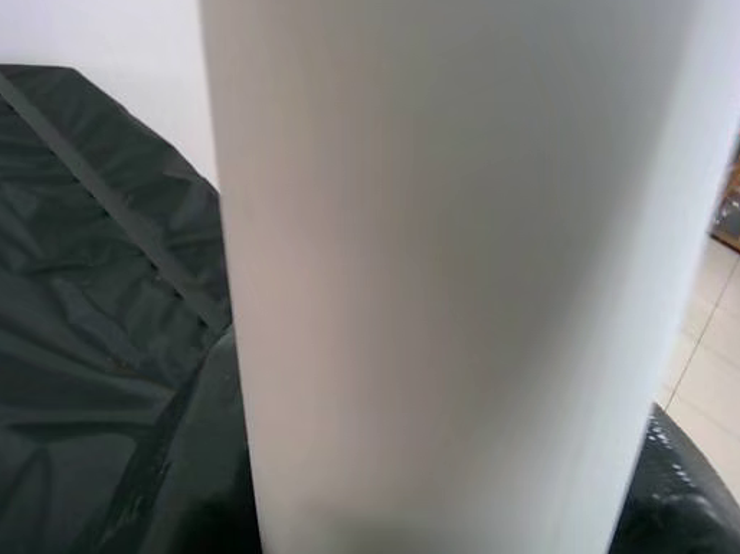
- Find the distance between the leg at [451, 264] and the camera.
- 51mm
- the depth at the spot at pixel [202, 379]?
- 69mm
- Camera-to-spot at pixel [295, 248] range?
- 53mm
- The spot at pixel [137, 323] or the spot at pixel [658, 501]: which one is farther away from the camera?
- The spot at pixel [137, 323]
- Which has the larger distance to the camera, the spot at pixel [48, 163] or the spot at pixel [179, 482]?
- The spot at pixel [48, 163]
